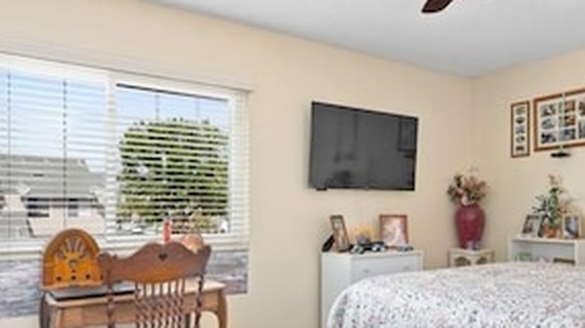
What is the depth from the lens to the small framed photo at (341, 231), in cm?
407.8
